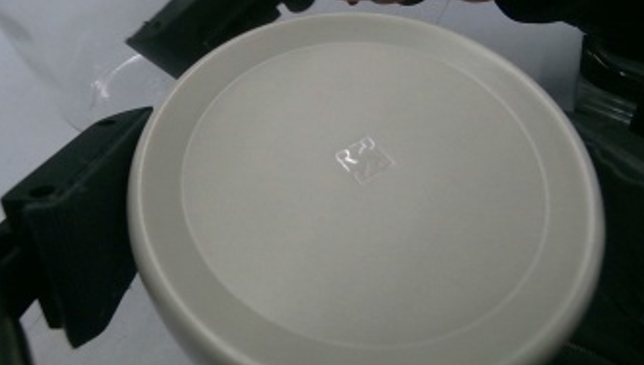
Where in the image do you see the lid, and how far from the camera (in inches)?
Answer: column 363, row 202, 2.9 inches
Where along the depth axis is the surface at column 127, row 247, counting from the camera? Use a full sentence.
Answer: From the viewpoint of this photo, the surface at column 127, row 247 is 3.1 inches away.
